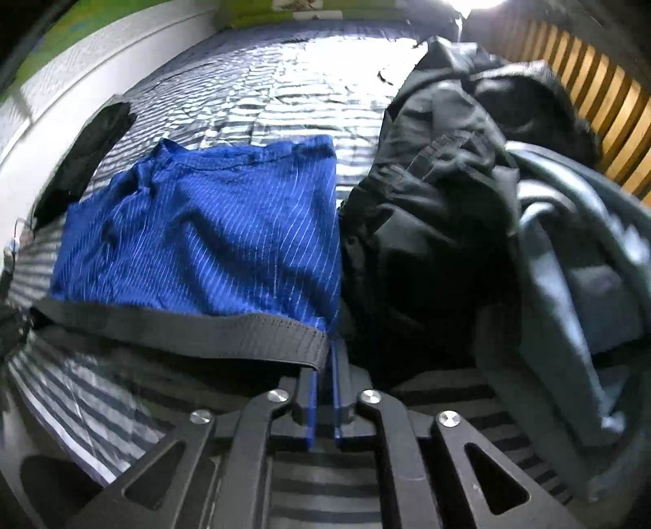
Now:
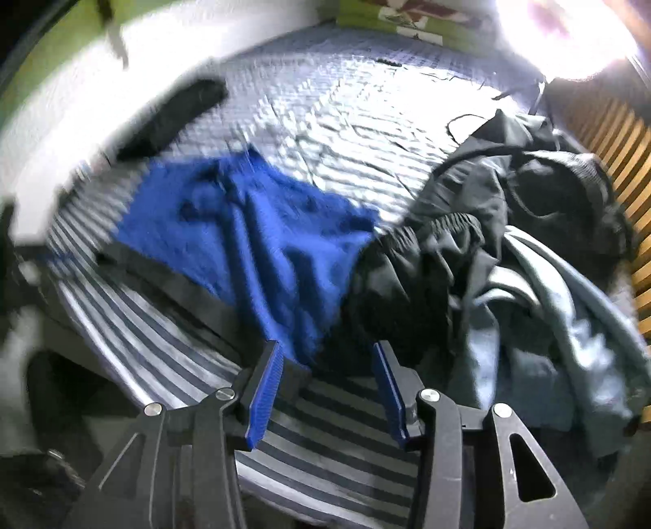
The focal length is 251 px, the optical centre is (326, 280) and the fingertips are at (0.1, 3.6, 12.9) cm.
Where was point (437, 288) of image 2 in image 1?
[481, 214]
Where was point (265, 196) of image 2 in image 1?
[198, 176]
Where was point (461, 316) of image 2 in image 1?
[520, 244]
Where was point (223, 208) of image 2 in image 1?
[152, 211]
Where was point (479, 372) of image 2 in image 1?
[561, 309]
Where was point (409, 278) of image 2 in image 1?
[436, 215]
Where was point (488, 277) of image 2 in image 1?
[516, 194]
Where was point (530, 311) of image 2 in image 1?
[564, 221]
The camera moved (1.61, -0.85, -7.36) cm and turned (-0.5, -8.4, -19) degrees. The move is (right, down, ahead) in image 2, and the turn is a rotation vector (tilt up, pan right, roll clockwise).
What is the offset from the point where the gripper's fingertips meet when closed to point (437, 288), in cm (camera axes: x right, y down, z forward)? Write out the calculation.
In image 1: (481, 214)
Lens distortion: too large to triangulate
Depth ≈ 15.8 cm
Right of the camera ≈ 7.5 cm
Down from the camera ≈ 0.5 cm
From the fingertips = (right, down, depth) − fingertips = (7.5, 0.5, 15.8) − (0.1, 3.6, 12.9) = (7.4, -3.1, 2.9) cm
Between the fingers? no
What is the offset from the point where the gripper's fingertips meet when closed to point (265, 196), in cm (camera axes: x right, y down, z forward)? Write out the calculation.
In image 1: (198, 176)
Lens distortion: too large to triangulate
Depth ≈ 28.1 cm
Right of the camera ≈ -7.3 cm
Down from the camera ≈ -10.0 cm
From the fingertips = (right, down, depth) − fingertips = (-7.3, -10.0, 28.1) − (0.1, 3.6, 12.9) = (-7.4, -13.6, 15.2) cm
Between the fingers? no
